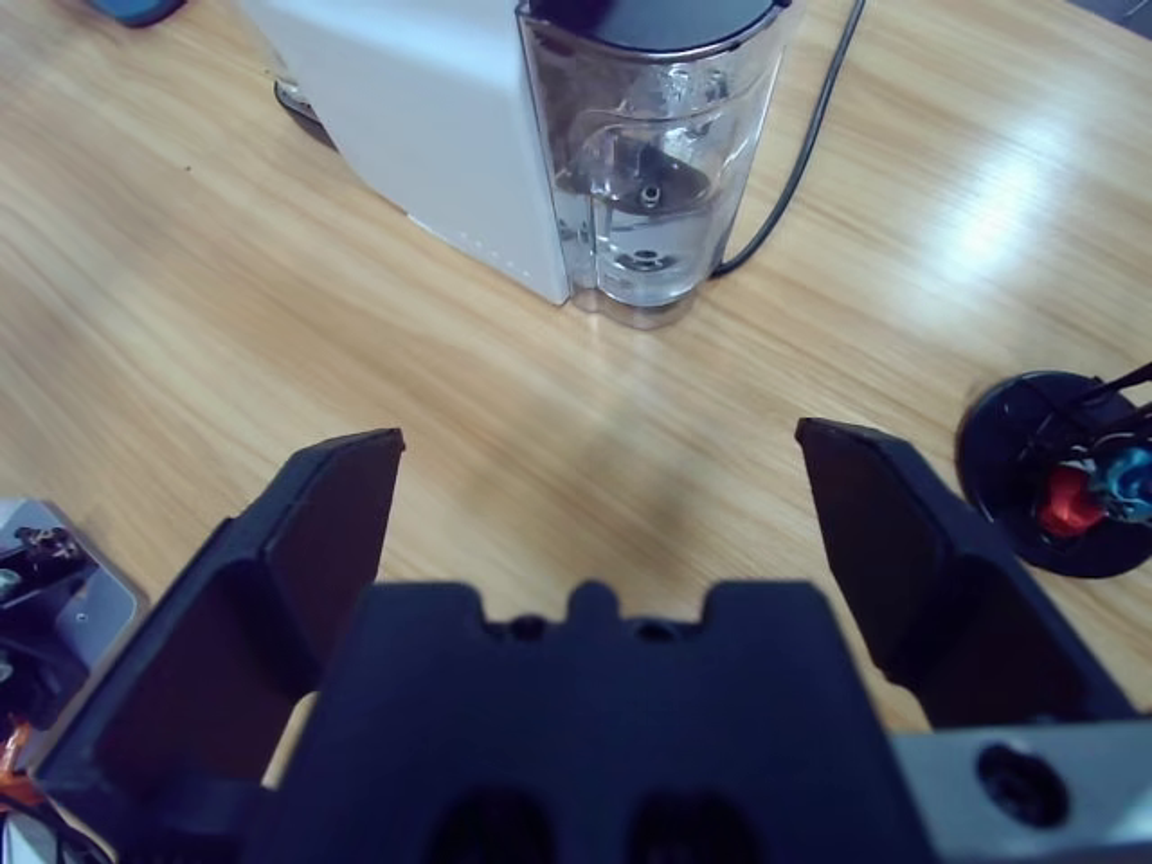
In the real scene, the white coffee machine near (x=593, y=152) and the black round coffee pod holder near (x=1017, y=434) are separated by 25 centimeters, point to point.
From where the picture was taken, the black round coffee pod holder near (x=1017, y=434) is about 28 centimeters away.
